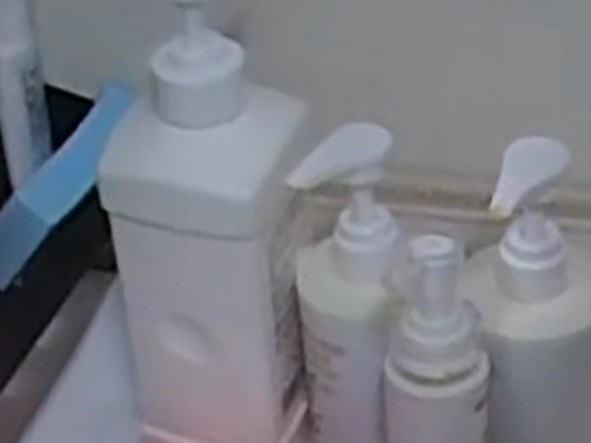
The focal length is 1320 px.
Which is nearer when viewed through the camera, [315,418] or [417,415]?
[417,415]

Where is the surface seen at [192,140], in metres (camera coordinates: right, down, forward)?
(-0.043, -0.034, 0.553)

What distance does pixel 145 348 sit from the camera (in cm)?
62.0

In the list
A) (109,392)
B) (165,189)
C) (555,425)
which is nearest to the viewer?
(165,189)

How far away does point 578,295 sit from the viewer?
583 millimetres

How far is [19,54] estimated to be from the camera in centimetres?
67.9

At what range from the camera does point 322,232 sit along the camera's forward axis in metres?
0.636

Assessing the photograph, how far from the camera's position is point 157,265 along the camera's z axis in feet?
1.920

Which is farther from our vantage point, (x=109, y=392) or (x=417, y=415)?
(x=109, y=392)

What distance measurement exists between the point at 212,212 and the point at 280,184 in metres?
0.033

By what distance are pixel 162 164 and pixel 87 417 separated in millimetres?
232

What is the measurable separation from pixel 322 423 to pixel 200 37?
203 millimetres

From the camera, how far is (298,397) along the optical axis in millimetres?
651

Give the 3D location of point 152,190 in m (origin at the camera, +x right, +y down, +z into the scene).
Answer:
(-0.060, -0.013, 0.557)

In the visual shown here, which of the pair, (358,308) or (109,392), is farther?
(109,392)

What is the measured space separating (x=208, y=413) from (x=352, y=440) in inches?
2.75

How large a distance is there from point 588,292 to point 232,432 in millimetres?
184

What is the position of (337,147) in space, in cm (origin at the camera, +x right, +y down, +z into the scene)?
(1.8, -3.1, 55.6)

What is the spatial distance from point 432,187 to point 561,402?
5.66 inches

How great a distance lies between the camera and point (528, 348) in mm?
577

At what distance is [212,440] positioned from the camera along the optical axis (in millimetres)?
648

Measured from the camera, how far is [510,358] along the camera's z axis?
0.580 m

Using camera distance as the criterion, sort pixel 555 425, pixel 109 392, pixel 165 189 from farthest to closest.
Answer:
1. pixel 109 392
2. pixel 555 425
3. pixel 165 189
